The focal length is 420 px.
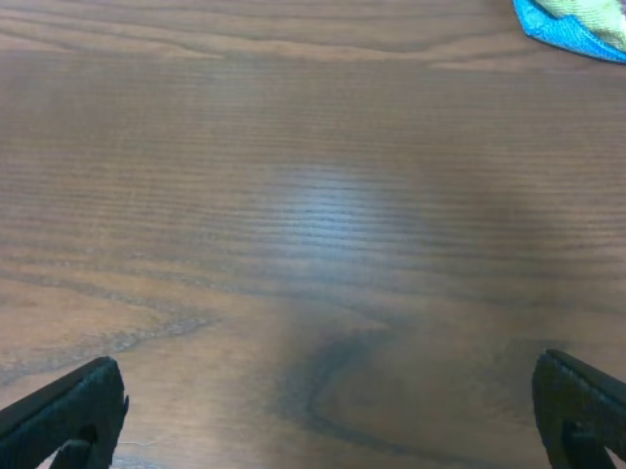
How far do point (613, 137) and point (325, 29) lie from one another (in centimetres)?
19.9

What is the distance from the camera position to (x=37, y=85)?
0.898 ft

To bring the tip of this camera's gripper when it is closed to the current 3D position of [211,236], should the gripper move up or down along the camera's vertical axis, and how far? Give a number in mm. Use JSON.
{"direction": "up", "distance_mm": 33}

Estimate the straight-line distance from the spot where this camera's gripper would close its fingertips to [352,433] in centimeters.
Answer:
9.2

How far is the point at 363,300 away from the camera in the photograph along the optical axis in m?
0.20

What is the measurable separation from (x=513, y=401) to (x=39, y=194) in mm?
258

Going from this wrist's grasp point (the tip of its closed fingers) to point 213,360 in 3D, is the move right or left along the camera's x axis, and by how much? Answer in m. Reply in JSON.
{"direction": "left", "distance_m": 0.045}

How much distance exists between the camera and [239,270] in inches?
8.21

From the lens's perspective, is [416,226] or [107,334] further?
[416,226]

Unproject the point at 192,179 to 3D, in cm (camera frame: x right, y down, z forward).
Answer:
(-6.7, -3.1, 23.6)

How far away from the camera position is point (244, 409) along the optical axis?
0.18 m

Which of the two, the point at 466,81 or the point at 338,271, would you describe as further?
the point at 466,81

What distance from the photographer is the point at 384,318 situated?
19.6cm

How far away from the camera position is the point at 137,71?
27.9 centimetres

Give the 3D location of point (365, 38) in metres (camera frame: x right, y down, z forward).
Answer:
(0.037, -0.137, 0.293)

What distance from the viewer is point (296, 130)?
0.25m

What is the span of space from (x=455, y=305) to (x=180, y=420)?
5.18 inches

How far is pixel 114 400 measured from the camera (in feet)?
0.32

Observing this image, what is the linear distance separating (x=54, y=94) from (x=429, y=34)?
0.833 feet

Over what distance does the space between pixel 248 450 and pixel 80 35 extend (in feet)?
0.97

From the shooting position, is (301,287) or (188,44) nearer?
(301,287)

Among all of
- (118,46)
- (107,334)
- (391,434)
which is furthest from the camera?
(118,46)

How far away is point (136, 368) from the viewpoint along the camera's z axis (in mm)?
186

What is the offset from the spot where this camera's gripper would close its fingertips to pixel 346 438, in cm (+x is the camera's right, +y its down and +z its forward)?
(1.3, 4.9, 7.7)

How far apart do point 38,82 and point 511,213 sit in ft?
0.99

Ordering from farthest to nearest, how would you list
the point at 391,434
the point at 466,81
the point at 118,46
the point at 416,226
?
the point at 118,46 → the point at 466,81 → the point at 416,226 → the point at 391,434

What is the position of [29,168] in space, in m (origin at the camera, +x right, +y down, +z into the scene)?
(-0.161, -0.037, 0.240)
